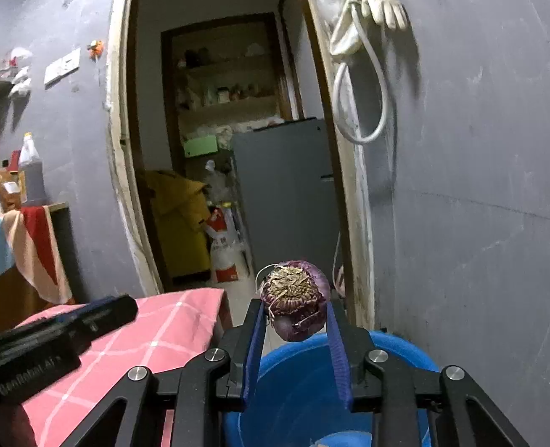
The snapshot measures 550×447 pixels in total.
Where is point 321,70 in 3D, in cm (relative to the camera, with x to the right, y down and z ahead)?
(15.1, -53.6, 78.1)

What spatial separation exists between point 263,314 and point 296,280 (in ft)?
0.075

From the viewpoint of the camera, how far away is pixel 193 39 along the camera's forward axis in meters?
1.721

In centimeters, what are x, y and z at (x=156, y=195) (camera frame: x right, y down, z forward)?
(-78.5, -19.2, 157.9)

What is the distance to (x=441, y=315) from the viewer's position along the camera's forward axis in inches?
23.10

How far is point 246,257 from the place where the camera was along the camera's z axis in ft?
5.603

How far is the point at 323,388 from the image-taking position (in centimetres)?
37.9

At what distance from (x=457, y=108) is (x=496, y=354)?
558mm

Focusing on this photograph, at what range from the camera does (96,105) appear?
62.3 cm

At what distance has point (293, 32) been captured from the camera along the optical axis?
1.474 m

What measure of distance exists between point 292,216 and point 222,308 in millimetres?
773

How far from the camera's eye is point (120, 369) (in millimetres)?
230

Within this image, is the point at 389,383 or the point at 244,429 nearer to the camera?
the point at 389,383

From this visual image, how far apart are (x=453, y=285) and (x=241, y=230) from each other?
1257mm

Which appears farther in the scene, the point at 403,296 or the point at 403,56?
the point at 403,296

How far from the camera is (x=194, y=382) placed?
62 millimetres

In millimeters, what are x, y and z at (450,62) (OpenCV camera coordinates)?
(369, -359, 384)

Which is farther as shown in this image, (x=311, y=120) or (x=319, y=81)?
(x=311, y=120)

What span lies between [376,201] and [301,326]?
2.479 feet

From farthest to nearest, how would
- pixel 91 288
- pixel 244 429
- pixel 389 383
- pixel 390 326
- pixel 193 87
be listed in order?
pixel 193 87, pixel 390 326, pixel 91 288, pixel 244 429, pixel 389 383

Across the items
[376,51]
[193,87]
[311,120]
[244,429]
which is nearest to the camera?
[244,429]

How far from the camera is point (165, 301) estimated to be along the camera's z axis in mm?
400

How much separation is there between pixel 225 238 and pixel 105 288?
97.2 centimetres
